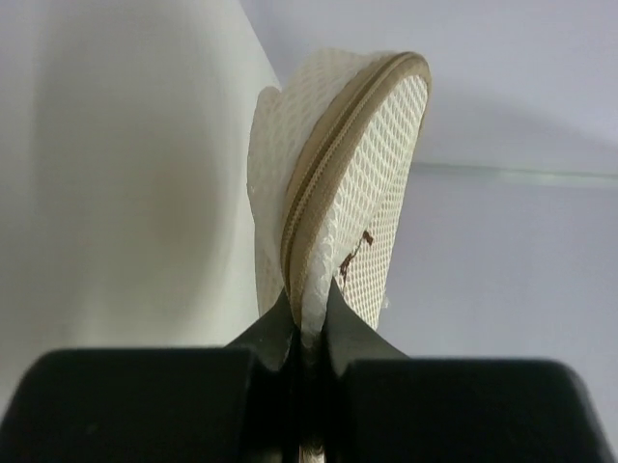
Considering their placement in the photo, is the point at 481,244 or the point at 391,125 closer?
the point at 391,125

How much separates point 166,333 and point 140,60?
5.03 inches

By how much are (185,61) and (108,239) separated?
10.3 cm

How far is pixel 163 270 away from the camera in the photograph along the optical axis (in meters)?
0.184

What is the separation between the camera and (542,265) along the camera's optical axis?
35.45 inches

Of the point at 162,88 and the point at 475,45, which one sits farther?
the point at 475,45

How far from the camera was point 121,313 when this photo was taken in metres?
0.152

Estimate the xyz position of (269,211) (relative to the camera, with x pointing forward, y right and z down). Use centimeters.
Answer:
(10.1, -1.2, -0.6)

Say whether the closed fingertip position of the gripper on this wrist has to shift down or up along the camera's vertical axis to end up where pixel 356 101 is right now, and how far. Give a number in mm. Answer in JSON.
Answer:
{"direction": "up", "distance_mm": 54}

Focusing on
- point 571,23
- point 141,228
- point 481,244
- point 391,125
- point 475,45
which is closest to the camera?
point 391,125

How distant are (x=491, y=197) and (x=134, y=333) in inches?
36.19

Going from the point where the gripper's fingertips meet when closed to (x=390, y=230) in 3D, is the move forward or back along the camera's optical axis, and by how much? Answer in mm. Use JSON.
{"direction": "forward", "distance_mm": 69}

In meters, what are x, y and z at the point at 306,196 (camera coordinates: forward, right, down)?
(0.093, -0.002, -0.009)

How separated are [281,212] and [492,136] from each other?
0.613 meters

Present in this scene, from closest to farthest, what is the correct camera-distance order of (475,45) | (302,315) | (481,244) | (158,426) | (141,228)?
1. (158,426)
2. (302,315)
3. (141,228)
4. (475,45)
5. (481,244)

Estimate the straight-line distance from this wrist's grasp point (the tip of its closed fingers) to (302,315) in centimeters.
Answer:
5.3

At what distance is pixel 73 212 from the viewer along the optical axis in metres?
0.123

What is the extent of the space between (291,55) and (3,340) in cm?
34.4

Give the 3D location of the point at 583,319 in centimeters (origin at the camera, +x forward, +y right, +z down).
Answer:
(88.5, 63.6, 20.5)

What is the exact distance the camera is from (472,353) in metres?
0.922

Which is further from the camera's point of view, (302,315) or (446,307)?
(446,307)

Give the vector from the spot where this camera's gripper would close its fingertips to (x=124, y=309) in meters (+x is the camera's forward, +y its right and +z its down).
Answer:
(0.005, -0.076, 0.013)

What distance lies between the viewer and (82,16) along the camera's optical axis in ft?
0.393

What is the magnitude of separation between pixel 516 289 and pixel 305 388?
0.963 metres

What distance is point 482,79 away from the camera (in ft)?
1.315

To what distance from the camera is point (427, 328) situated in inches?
36.90

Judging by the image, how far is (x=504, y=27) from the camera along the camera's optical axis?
305 mm
